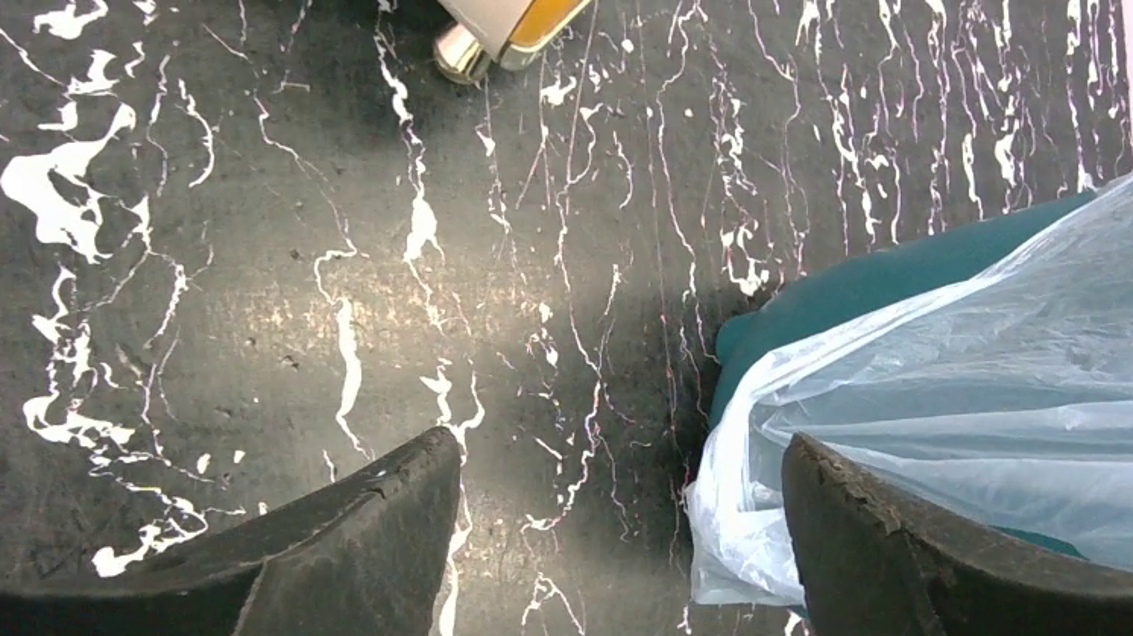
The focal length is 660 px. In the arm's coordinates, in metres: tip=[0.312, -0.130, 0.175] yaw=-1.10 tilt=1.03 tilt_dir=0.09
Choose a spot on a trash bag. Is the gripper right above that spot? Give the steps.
Trash bag: at (1054, 392)
Going straight down, the gripper lands at: (423, 422)
Error right in the picture ≈ 0.095 m
Error up in the picture ≈ 0.012 m
Picture right, in the arm's axes = (cos(yaw), sin(yaw)) = (cos(-1.10), sin(-1.10)) = (0.454, -0.891)
Picture up, in the arm's axes = (-sin(yaw), cos(yaw)) = (0.891, 0.454)
Move = error right × picture right + error up × picture up = 0.095 × (0.454, -0.891) + 0.012 × (0.891, 0.454) = (0.054, -0.079) m
Target = tip + move = (0.312, -0.130) + (0.054, -0.079) = (0.366, -0.209) m
Distance to move = √(0.054² + (-0.079)²) = 0.096 m
Lined up (within 0.02 m)? 0.096 ≥ 0.02, so no
